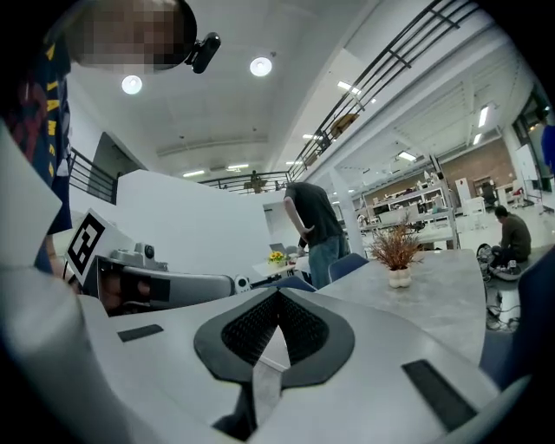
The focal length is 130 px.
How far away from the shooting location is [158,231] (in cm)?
225.0

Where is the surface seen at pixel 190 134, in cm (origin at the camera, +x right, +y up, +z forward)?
(-346.6, 358.8, 402.6)

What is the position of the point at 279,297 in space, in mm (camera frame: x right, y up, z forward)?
(2, -59, 99)

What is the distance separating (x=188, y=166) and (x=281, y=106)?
5124 millimetres

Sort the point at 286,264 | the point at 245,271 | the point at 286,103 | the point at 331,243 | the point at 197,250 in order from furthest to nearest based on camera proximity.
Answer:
the point at 286,103, the point at 245,271, the point at 197,250, the point at 286,264, the point at 331,243

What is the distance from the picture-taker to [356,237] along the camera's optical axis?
2.74 metres

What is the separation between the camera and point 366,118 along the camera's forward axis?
169.4cm

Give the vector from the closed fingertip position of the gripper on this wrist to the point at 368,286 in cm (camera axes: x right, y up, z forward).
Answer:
(43.5, -23.6, 40.0)

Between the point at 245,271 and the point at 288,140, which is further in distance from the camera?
the point at 288,140

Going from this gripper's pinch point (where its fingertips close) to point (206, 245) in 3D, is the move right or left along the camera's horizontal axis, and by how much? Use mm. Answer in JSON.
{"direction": "left", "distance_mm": 1606}

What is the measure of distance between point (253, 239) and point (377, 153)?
4209 mm

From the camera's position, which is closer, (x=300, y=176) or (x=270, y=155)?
(x=300, y=176)

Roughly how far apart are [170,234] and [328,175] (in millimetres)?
4305

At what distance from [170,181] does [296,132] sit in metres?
4.76

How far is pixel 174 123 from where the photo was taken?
333.8 cm

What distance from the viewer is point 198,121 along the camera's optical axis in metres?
3.66

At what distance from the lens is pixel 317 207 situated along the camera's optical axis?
1.07 meters

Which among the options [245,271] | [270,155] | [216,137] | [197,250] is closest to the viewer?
[197,250]

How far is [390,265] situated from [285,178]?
528.7 cm

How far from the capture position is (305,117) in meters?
3.91

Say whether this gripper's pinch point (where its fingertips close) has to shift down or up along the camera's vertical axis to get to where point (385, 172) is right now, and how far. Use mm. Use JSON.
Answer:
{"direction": "up", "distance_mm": 1057}

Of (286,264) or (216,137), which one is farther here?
(216,137)

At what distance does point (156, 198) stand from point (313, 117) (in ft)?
18.11

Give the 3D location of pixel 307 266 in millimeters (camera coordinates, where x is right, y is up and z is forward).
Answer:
(317, -443, 1331)

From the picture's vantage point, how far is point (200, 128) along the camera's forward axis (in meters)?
3.97

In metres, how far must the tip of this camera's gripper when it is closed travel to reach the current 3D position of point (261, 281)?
3.46

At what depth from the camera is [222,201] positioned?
3.03 m
